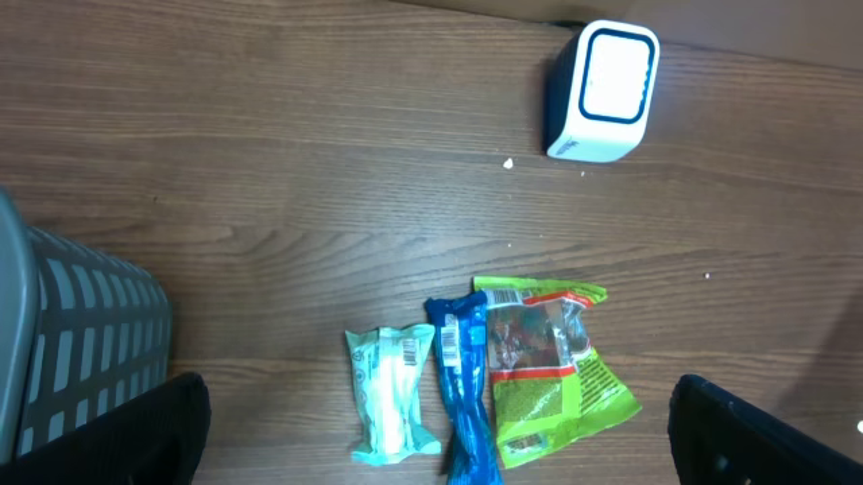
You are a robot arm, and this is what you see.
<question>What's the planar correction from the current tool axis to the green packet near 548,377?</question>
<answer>10.9 centimetres right, 22.6 centimetres down.</answer>
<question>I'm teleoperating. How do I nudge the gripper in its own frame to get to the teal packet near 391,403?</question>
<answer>3.7 centimetres left, 22.7 centimetres down, 21.7 centimetres forward.</answer>
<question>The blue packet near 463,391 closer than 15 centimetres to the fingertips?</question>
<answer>No.</answer>
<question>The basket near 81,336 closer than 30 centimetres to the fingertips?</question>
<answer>Yes.</answer>
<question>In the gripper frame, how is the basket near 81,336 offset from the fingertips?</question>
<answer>17.3 centimetres left, 6.2 centimetres down, 10.0 centimetres forward.</answer>
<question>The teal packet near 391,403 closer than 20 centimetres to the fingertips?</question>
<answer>No.</answer>
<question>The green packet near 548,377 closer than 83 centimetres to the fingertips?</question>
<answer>Yes.</answer>
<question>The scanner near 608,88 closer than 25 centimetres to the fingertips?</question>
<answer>No.</answer>
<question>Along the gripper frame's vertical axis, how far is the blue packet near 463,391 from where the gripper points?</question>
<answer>23.2 centimetres down.</answer>
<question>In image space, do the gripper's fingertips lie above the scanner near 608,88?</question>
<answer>No.</answer>
